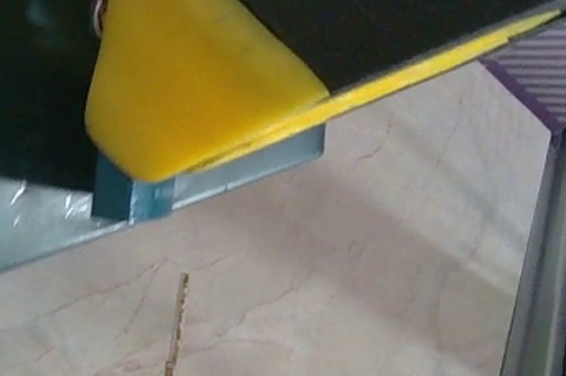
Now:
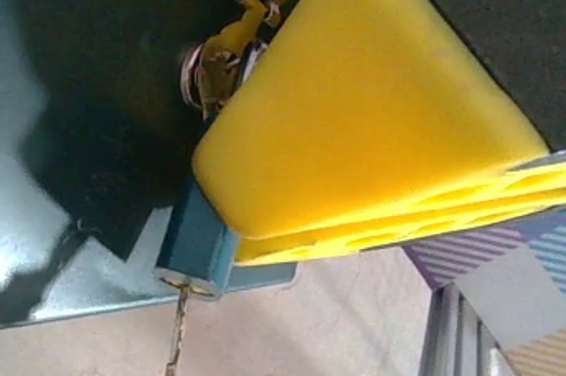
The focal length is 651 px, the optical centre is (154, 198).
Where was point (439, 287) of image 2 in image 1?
[565, 127]
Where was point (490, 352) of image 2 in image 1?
out of view
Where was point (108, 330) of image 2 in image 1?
[175, 222]
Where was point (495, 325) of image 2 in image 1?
out of view
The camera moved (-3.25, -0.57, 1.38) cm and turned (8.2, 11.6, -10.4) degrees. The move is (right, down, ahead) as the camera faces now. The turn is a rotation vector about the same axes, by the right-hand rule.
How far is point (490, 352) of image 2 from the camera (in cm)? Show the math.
Match in image 1: out of view, so can't triangulate
Estimated depth ≈ 59.6 cm
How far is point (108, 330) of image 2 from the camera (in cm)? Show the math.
Match in image 1: (175, 222)
Lens distortion: small
Without the rotation = (175, 222) rotated by (-8.2, -11.6, 10.4) degrees = (28, 309)
Parallax in x = 28 - 108 = -80 px
Pixels from centre = 28 - 154 = -126 px
Depth = (focal length * move right - pixels from centre * move ahead) / parallax = (651 * (-3.25) - (-126) * 1.38) / (-80) = (-2115.75 - (-173.88)) / (-80) = -1941.87 / (-80) = 24.3 cm
